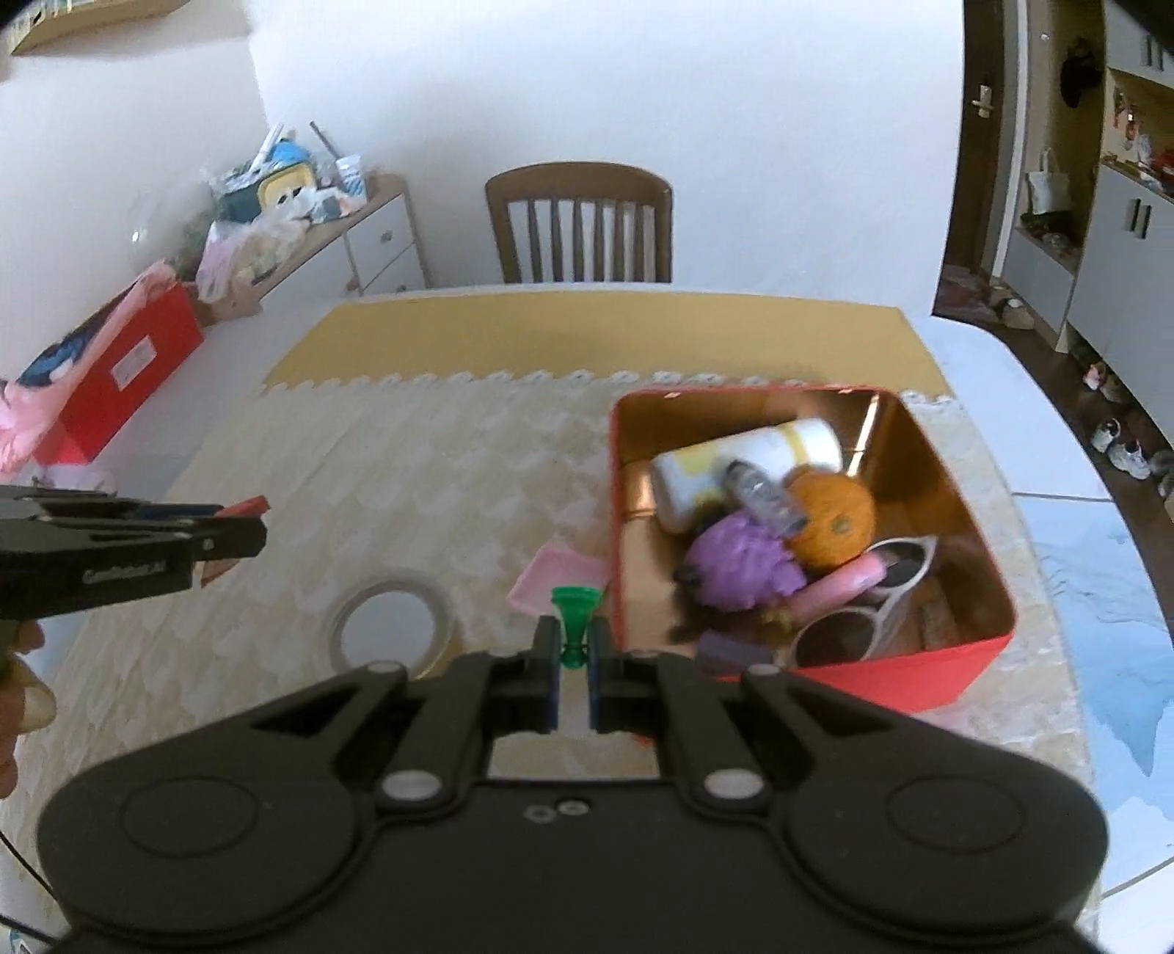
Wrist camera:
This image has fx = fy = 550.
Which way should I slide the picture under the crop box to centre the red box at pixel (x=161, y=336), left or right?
right
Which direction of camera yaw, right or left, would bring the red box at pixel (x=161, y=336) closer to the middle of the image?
left
